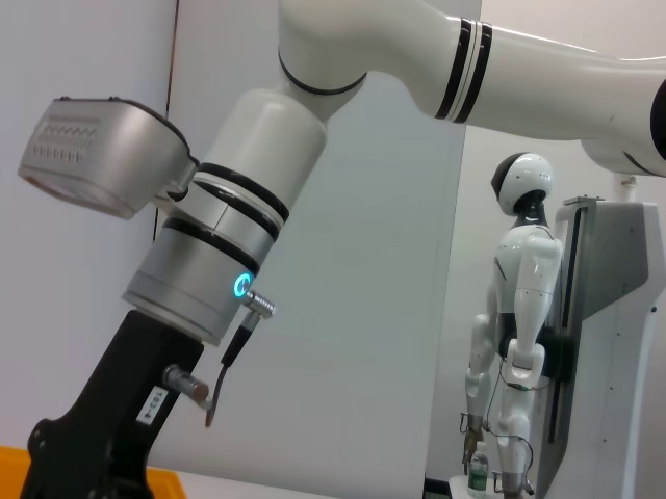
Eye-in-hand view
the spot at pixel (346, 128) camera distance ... 32 inches
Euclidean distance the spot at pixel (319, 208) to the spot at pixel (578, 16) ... 85 inches
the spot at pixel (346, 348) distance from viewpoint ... 32 inches
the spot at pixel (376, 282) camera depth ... 32 inches
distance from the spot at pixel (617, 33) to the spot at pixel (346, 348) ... 88 inches
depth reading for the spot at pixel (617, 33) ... 98 inches
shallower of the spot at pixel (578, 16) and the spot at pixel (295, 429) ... The spot at pixel (295, 429)
